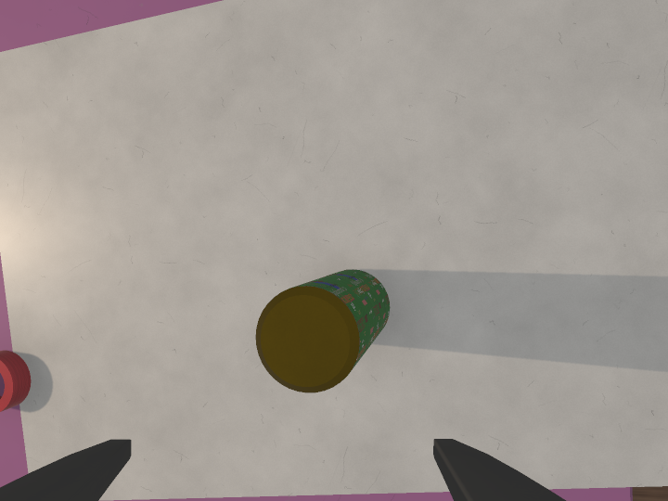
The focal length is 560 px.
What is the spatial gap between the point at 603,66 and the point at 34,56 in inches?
16.82

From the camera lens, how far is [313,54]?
0.403 meters

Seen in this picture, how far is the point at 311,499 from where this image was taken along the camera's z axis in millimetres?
415

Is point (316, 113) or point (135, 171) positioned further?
point (135, 171)

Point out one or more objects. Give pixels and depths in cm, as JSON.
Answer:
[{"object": "can", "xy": [321, 329], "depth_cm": 27.0}]

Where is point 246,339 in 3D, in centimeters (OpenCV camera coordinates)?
(-6.6, 6.7, 42.1)

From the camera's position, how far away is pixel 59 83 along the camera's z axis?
448 millimetres

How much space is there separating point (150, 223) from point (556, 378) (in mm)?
316

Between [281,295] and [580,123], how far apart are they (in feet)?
0.764

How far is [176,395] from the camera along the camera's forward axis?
435mm

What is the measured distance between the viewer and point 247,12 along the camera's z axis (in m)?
0.413

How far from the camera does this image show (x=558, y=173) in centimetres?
37.0

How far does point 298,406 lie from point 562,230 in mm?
224

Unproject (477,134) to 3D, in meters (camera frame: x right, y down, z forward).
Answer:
(0.097, -0.079, 0.381)

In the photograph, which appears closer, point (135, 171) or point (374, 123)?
point (374, 123)

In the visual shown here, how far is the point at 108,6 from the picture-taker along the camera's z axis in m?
0.437

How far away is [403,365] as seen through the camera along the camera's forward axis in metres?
0.396

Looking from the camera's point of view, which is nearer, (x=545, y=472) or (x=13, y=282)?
(x=545, y=472)
